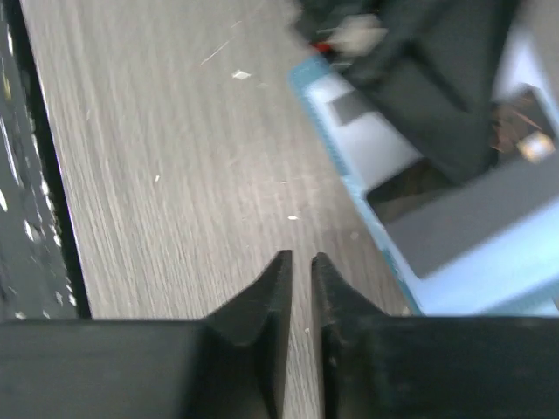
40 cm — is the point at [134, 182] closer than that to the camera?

yes

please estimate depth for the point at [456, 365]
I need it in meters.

The z-distance from the camera to the point at [456, 365] is 0.03 m.

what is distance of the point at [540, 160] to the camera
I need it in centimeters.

In this image, the depth of the point at [540, 160] is roughly 16 cm.

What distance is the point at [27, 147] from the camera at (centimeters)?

The camera is separated from the point at [27, 147] by 23 cm.

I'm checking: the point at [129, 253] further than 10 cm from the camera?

yes

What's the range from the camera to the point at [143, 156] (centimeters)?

Looking through the camera, the point at [143, 156] is about 21 cm away.

